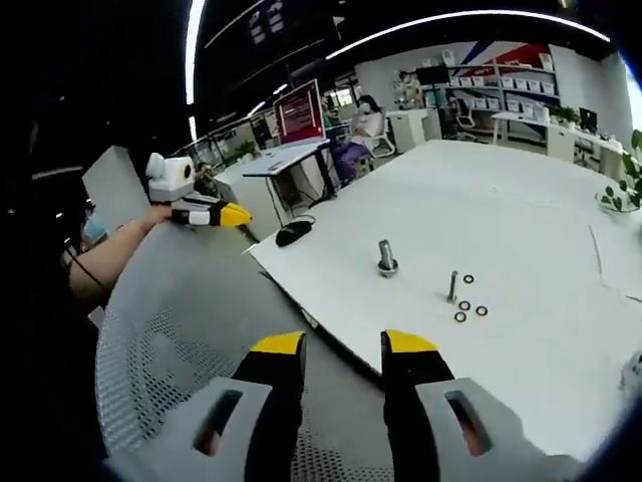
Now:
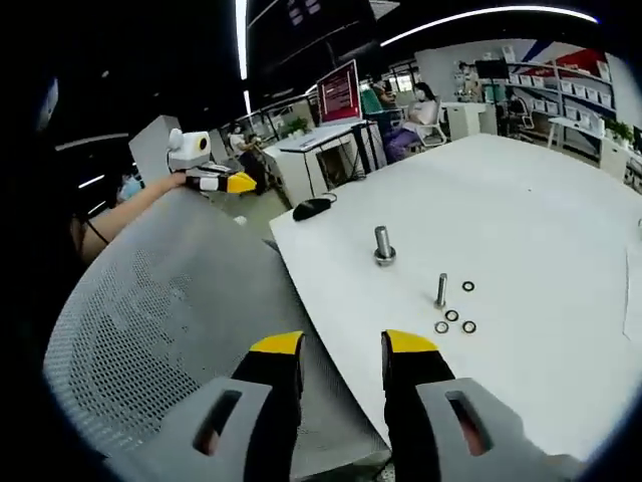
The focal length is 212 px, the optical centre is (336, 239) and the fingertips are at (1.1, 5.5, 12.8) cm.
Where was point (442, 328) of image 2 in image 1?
[461, 317]
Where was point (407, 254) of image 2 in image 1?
[409, 262]
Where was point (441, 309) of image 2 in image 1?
[454, 303]
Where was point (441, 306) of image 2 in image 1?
[453, 300]
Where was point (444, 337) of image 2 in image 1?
[463, 325]
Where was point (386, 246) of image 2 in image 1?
[389, 258]
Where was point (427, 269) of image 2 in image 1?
[430, 272]
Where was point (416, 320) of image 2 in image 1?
[432, 316]
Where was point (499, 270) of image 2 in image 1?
[491, 261]
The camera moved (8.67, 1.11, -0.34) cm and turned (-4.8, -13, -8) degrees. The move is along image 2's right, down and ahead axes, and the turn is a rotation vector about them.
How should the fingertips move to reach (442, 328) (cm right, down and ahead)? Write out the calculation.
Same point in image 1: (461, 317)
Lens distortion: too large to triangulate
Depth ≈ 22.3 cm
Right of the camera ≈ 13.3 cm
Down from the camera ≈ 11.0 cm
Offset = (right, down, depth) − fingertips = (13.3, 11.0, 22.3) − (1.1, 5.5, 12.8) = (12.2, 5.5, 9.5) cm
Is that point where the fingertips would close? no
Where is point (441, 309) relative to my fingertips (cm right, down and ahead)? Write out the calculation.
Same point in image 1: (454, 303)
Lens distortion: too large to triangulate
Depth ≈ 24.4 cm
Right of the camera ≈ 13.9 cm
Down from the camera ≈ 9.3 cm
Offset = (right, down, depth) − fingertips = (13.9, 9.3, 24.4) − (1.1, 5.5, 12.8) = (12.8, 3.8, 11.6) cm
Is that point where the fingertips would close? no
